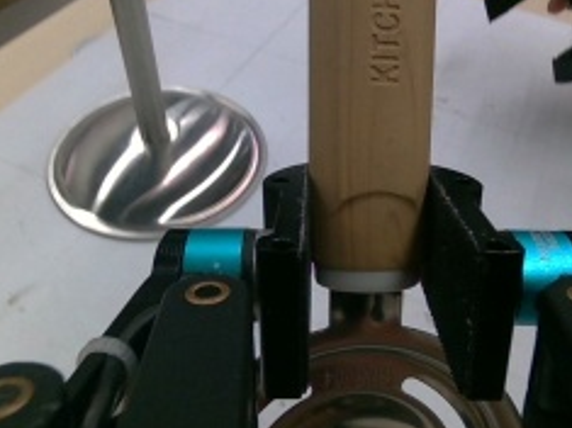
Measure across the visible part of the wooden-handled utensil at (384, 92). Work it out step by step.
Real size ~ 2.1 cm
Opposite edges: (310, 92), (432, 92)
Apparent size = 432 - 310 = 122 px
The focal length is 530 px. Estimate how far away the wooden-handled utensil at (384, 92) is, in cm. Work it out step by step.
Depth = focal length * real size / apparent size = 530 * 2.1 / 122 = 9.1 cm
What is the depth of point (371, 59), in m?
0.09
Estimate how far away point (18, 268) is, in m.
0.30
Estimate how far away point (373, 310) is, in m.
0.10
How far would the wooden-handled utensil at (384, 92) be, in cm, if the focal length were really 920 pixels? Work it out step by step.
Depth = focal length * real size / apparent size = 920 * 2.1 / 122 = 15.8 cm
